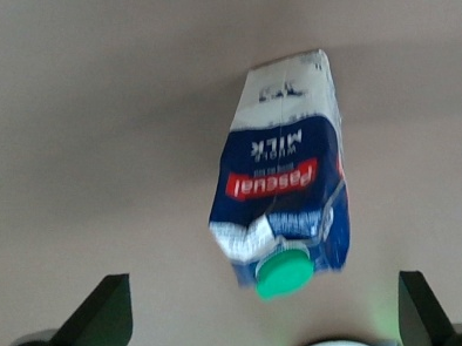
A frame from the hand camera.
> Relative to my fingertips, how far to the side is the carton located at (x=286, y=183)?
right 0.007 meters
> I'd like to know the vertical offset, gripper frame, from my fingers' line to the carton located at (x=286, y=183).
up 0.008 meters
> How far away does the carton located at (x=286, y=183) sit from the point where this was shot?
0.265 meters
